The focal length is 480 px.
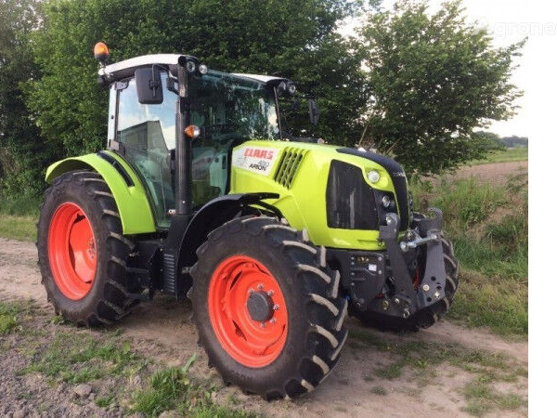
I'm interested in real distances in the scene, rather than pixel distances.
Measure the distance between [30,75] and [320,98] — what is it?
9.99 meters

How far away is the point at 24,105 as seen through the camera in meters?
14.5

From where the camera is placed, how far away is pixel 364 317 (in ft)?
14.5

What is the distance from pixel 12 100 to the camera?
14.3 m

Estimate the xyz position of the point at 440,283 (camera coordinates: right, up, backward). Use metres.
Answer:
(1.12, -0.52, -3.40)

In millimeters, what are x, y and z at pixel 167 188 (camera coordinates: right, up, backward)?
(-967, 182, -4137)

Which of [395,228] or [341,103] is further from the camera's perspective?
[341,103]

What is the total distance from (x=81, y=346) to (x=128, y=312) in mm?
637

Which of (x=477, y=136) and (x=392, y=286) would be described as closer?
(x=392, y=286)

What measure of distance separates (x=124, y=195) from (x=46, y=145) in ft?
39.9

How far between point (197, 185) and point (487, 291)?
3.27 metres

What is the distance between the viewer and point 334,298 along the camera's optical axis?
2.86m

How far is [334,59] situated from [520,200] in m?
4.75

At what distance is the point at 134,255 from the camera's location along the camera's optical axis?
4.11 m

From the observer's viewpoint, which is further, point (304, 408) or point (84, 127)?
point (84, 127)

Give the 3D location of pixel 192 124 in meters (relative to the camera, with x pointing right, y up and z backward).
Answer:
(-0.69, 0.69, -3.85)

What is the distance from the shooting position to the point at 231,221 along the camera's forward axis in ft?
10.6

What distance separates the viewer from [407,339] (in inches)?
164

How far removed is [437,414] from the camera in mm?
2977

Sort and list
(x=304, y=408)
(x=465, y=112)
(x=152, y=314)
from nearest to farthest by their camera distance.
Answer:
(x=304, y=408), (x=152, y=314), (x=465, y=112)

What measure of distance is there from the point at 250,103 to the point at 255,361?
2.26 metres

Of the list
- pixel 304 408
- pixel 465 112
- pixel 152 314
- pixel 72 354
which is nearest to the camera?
pixel 304 408

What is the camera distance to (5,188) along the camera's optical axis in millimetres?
15541
